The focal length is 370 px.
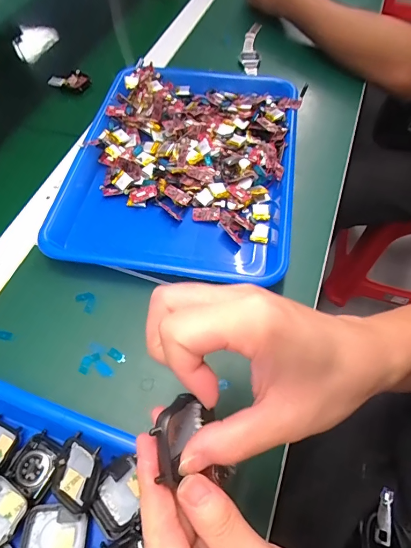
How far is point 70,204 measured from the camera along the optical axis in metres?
0.412

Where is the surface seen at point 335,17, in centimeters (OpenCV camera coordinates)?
(19.8, -39.3, 56.6)

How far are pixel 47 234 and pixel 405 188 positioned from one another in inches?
26.11

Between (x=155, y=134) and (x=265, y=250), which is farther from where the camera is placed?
(x=155, y=134)

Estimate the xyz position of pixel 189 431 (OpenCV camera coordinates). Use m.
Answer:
(-0.008, 0.084, 0.197)

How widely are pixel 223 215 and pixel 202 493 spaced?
28.4cm

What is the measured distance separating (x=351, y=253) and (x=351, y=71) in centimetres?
56.2

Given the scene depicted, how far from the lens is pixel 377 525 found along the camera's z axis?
318 mm

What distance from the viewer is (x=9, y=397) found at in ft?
0.943

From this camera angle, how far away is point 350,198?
2.411 feet

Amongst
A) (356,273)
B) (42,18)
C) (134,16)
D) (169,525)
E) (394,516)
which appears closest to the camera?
(169,525)

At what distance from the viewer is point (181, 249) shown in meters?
0.386

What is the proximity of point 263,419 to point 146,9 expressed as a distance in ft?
4.697

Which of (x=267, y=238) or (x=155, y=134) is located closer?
(x=267, y=238)

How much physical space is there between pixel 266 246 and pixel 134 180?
0.171 metres

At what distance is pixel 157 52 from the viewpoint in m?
0.888

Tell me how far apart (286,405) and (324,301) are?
100.5cm

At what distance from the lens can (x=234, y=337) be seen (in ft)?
0.554

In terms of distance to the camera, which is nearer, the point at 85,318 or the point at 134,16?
the point at 85,318

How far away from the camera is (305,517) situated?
1.132 feet

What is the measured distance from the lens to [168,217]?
40.2 cm

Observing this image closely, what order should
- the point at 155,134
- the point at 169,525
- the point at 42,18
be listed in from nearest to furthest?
the point at 169,525
the point at 155,134
the point at 42,18

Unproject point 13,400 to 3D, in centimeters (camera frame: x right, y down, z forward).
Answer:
(-14.8, 9.8, 28.6)
